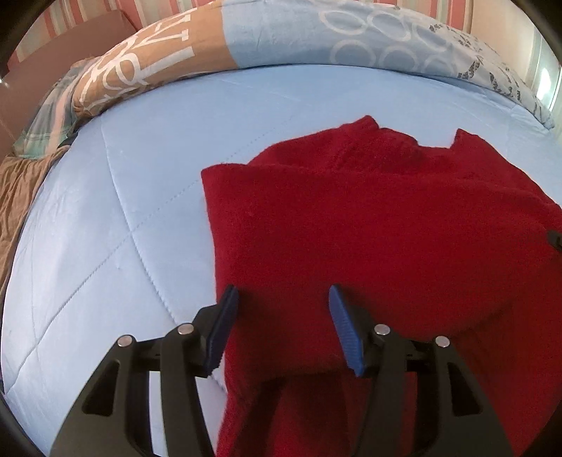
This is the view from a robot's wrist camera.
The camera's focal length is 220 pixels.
distance from camera to the spot at pixel (325, 60)?
Answer:
317 mm
Distance from the spot at pixel (267, 386) to the spot at pixel (308, 372)?
Answer:
23 mm
Please identify which of the spot at pixel (327, 164) and the spot at pixel (391, 214) is nearest the camera.
Answer:
the spot at pixel (391, 214)
